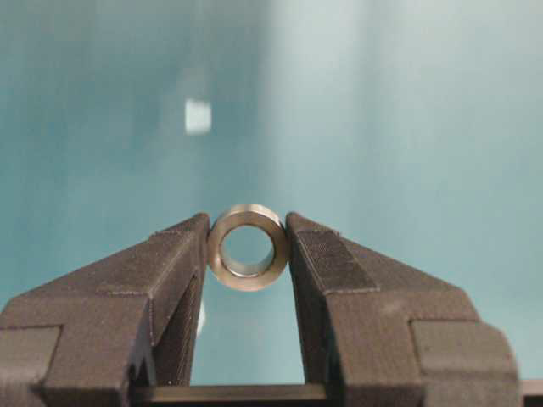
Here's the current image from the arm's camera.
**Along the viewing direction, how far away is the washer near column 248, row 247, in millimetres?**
Estimated at 265 mm.

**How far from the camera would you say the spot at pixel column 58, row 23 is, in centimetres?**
Roughly 27.0 cm from the viewpoint.

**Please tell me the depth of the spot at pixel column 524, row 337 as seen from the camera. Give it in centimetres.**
Its depth is about 26.4 cm.

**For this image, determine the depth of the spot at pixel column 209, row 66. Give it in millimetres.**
Approximately 276 mm.

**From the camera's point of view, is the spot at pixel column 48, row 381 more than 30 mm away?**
yes

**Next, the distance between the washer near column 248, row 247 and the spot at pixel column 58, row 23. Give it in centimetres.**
roughly 14.7 cm

